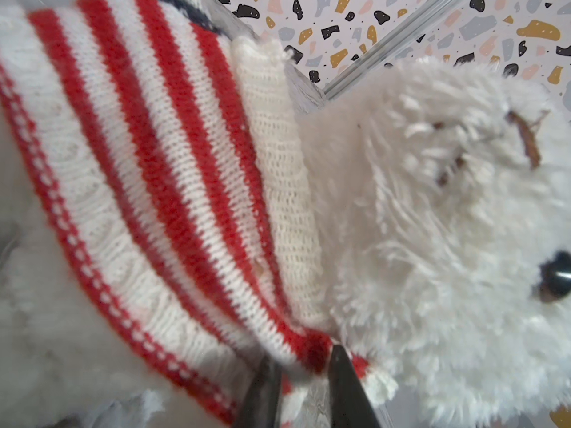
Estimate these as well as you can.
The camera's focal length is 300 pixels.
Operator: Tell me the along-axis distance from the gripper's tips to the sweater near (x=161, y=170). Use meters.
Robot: Around 0.011 metres
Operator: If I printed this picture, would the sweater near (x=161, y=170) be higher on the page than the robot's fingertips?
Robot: Yes
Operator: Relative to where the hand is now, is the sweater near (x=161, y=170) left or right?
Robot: Left
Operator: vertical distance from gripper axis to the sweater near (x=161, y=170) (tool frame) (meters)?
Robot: Up 0.059 metres
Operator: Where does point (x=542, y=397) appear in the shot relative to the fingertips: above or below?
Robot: Below
